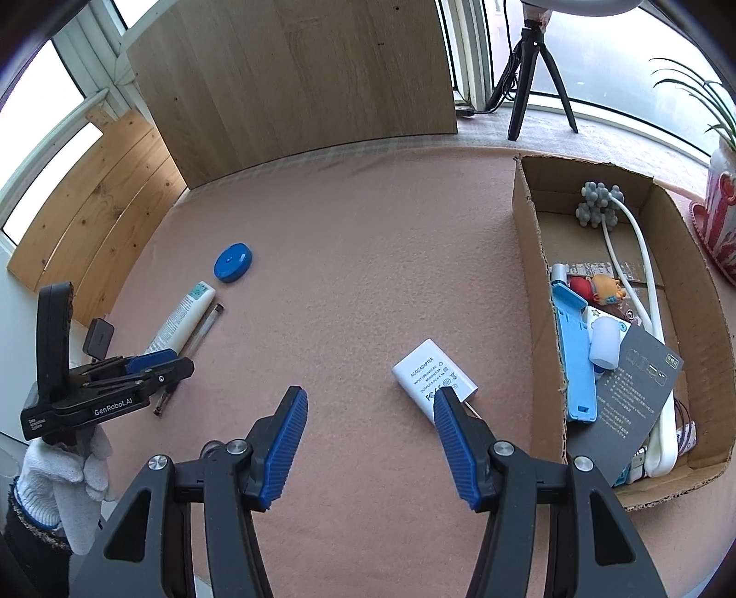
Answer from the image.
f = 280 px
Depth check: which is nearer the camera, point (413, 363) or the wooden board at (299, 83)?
Point (413, 363).
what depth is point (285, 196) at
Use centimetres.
Roughly 34.0cm.
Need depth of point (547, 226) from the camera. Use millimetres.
Roughly 212mm.
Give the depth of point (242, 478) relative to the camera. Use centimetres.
Roughly 6.4cm.
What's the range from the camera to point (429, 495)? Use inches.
Roughly 6.0in.
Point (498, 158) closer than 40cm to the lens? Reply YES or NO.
YES.
